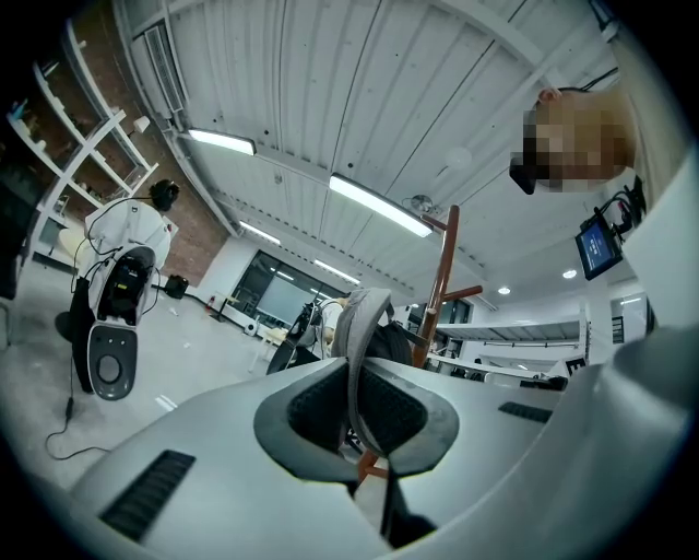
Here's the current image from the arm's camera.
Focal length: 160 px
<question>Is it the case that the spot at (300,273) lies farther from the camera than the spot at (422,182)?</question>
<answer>Yes</answer>
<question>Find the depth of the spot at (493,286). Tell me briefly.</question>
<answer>The depth is 2.09 metres.</answer>
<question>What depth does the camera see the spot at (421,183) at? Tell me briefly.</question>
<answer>1.48 metres.</answer>
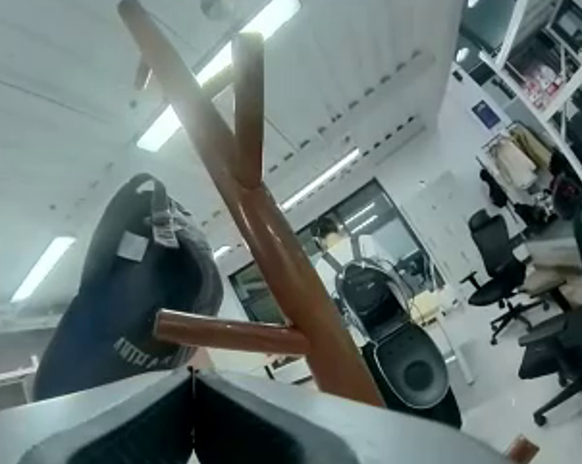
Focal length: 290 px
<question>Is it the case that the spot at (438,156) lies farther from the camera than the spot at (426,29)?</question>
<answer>Yes</answer>
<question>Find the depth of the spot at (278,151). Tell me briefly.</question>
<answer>The depth is 3.22 metres.</answer>
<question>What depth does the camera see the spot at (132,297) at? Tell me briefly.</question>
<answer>0.25 metres.</answer>
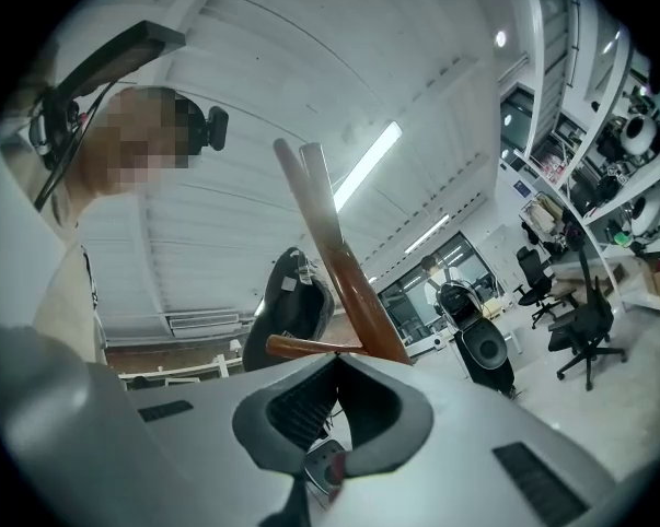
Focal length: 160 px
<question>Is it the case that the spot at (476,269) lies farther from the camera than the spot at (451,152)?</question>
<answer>Yes</answer>
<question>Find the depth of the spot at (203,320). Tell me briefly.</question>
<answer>The depth is 2.57 metres.</answer>
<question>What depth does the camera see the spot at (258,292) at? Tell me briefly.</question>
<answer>3.05 metres.</answer>
